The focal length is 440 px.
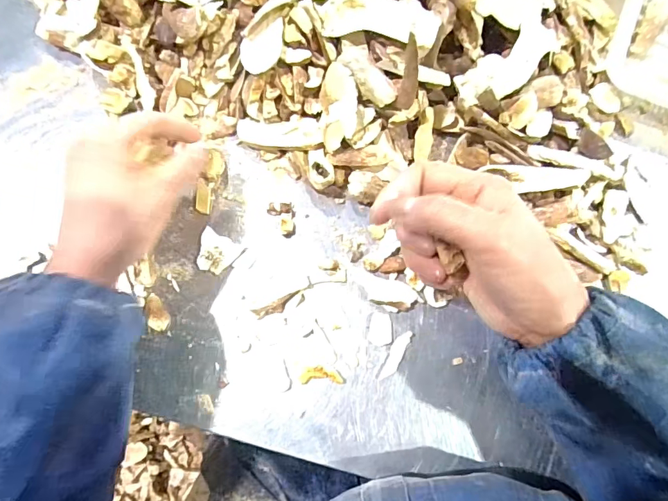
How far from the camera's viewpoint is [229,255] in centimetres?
33.6

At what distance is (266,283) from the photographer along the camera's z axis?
0.33m

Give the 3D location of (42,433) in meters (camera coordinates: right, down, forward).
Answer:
(-0.141, 0.088, 0.213)

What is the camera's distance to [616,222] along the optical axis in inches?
13.06

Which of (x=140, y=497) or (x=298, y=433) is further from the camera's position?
(x=140, y=497)

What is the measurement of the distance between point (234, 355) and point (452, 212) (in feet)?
0.63

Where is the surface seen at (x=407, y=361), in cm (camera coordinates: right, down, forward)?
(5.4, 8.1, 32.5)

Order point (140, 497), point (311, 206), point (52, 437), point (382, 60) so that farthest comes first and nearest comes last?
1. point (140, 497)
2. point (311, 206)
3. point (382, 60)
4. point (52, 437)

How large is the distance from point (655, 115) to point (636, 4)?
0.09 meters

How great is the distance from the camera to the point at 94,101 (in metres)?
0.36

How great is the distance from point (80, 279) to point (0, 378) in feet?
0.19

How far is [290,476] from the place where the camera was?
0.37 metres

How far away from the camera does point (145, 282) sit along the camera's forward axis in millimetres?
332

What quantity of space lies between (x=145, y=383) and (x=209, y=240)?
0.376 ft

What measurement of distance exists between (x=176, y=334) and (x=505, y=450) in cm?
25.3

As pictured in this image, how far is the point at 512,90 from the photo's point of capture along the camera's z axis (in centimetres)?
32.9

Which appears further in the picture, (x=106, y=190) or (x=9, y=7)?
(x=9, y=7)

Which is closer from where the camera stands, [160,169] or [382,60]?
[160,169]

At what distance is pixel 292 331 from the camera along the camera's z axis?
327 millimetres

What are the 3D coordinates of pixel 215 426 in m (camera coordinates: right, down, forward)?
(-0.084, 0.125, 0.315)

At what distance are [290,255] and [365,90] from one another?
5.30 inches

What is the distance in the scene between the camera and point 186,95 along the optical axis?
0.36m

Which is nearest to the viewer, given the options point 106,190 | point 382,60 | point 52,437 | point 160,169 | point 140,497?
point 52,437
